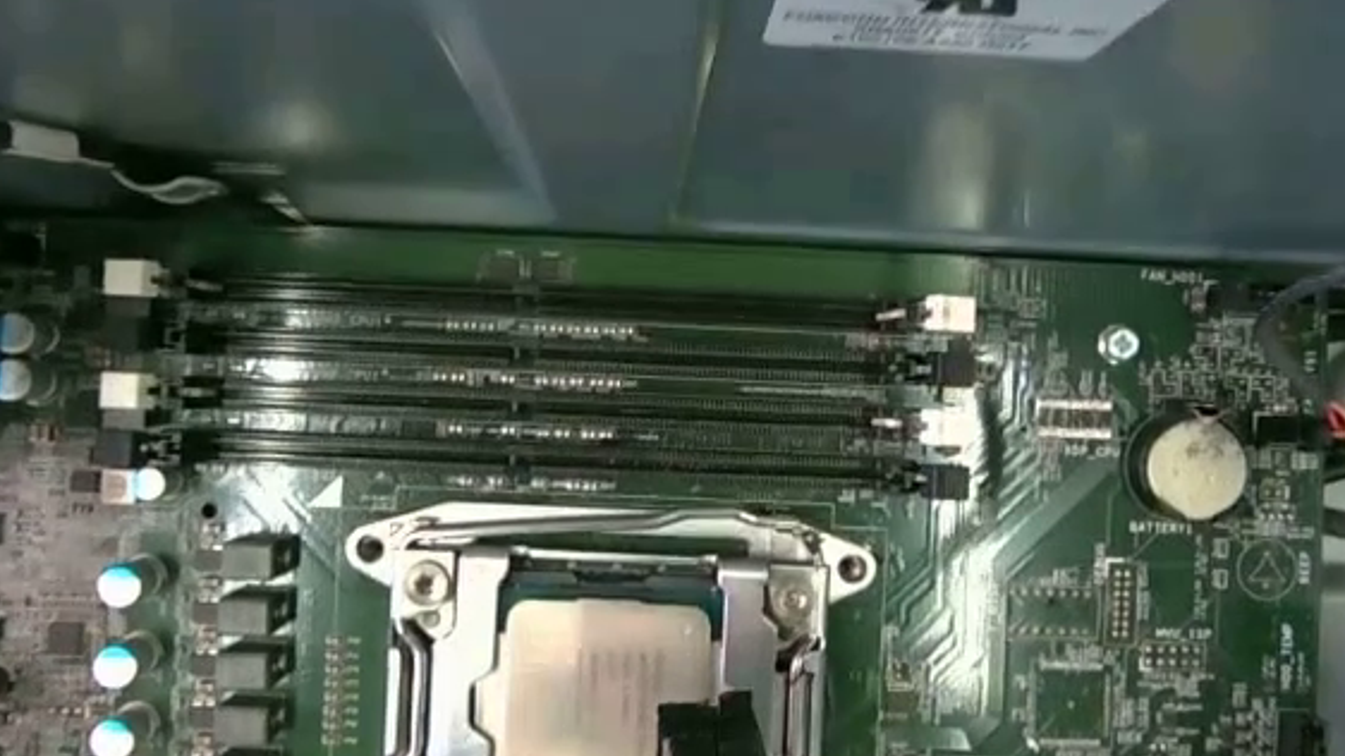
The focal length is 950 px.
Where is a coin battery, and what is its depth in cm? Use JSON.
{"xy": [1190, 462], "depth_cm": 18.4}
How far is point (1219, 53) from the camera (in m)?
0.09
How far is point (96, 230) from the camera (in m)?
0.18
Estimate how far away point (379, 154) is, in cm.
14.0
